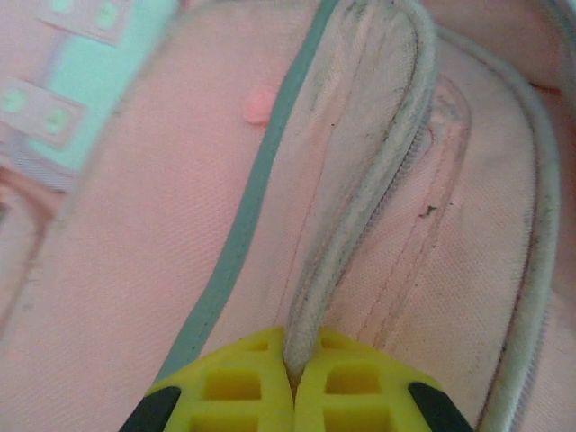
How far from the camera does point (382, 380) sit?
0.214ft

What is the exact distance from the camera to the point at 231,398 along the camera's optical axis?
0.071 metres

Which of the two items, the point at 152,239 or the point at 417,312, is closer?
the point at 417,312

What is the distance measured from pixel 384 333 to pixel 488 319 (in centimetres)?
2.9

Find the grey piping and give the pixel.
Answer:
(360, 208)

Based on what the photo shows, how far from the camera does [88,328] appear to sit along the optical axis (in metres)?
0.126

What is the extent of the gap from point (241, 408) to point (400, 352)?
5.9 cm

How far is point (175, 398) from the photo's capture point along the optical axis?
60mm

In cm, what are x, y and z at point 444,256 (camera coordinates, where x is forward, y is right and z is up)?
(10.5, 4.6, -1.3)

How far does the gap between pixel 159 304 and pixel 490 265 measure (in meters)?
0.109

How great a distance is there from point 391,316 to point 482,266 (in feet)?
0.100

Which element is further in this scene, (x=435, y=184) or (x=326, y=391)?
(x=435, y=184)

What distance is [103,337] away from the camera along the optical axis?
0.124 m

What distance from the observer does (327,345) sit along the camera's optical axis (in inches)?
3.13

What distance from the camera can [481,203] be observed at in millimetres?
109

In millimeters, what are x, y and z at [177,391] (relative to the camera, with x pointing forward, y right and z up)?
(63, -20, -32)

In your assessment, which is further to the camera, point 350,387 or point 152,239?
point 152,239

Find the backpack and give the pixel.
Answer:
(135,225)

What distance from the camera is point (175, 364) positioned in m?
0.118
